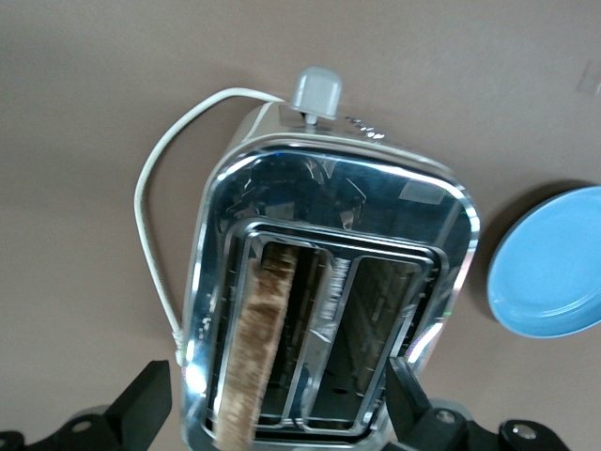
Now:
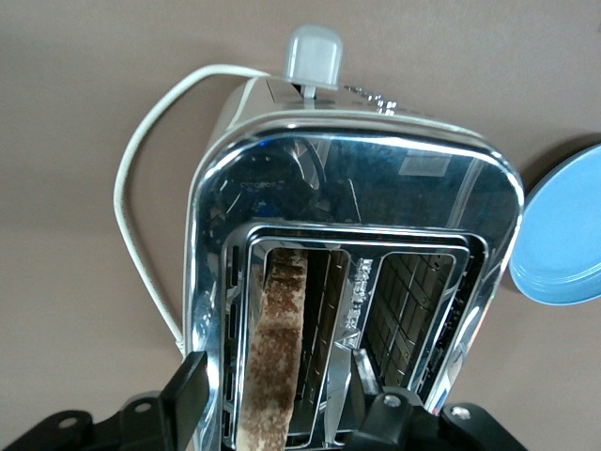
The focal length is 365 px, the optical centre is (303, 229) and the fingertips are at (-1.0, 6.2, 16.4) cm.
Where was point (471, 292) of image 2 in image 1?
[431, 299]
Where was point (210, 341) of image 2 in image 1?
[207, 316]
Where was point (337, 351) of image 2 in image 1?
[314, 339]
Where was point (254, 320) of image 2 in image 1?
[246, 299]
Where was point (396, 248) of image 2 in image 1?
[370, 253]
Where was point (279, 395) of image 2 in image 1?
[258, 358]
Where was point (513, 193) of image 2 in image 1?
[466, 216]
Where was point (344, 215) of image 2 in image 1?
[328, 221]
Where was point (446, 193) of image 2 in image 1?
[412, 210]
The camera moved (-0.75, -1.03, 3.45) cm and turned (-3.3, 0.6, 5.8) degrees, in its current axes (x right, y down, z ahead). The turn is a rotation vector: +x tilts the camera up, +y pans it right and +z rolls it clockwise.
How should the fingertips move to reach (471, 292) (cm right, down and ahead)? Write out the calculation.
Same point in image 1: (431, 299)
Lens distortion: small
Without the rotation = (431, 299) rotated by (3.3, -0.6, -5.8) degrees = (431, 264)
Parallax in x = 431 − 471 = -40 px
Pixels from centre = 431 − 303 = 128 px
Depth = (focal length × move right − pixels from centre × move ahead) / parallax = (365 × (-0.75) − 128 × 3.45) / (-40) = (-273.75 − 441.6) / (-40) = -715.35 / (-40) = 17.9 cm
Right of the camera = (x − centre x) × depth / focal length = (471 − 303) × 17.9 / 365 = 8.2 cm
Down from the camera = (y − centre y) × depth / focal length = (292 − 229) × 17.9 / 365 = 3.1 cm
From the fingertips = (right, down, depth) − fingertips = (8.2, 3.1, 17.9) − (-1.0, 6.2, 16.4) = (9.2, -3.1, 1.5) cm
If I closed now, would that point be between the fingertips? no
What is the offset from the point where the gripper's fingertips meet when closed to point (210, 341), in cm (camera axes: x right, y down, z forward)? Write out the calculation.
Same point in image 1: (207, 316)
Lens distortion: small
Without the rotation = (207, 316) rotated by (3.3, -0.6, -5.8) degrees = (212, 304)
Parallax in y = 304 − 341 = -37 px
Pixels from centre = 304 − 229 = 75 px
Depth = (focal length × move down − pixels from centre × move ahead) / parallax = (365 × (-1.03) − 75 × 3.45) / (-37) = (-375.95 − 258.75) / (-37) = -634.7 / (-37) = 17.2 cm
Right of the camera = (x − centre x) × depth / focal length = (210 − 303) × 17.2 / 365 = -4.4 cm
Down from the camera = (y − centre y) × depth / focal length = (341 − 229) × 17.2 / 365 = 5.3 cm
From the fingertips = (right, down, depth) − fingertips = (-4.4, 5.3, 17.2) − (-1.0, 6.2, 16.4) = (-3.4, -0.9, 0.8) cm
If I closed now, would that point be between the fingertips? maybe
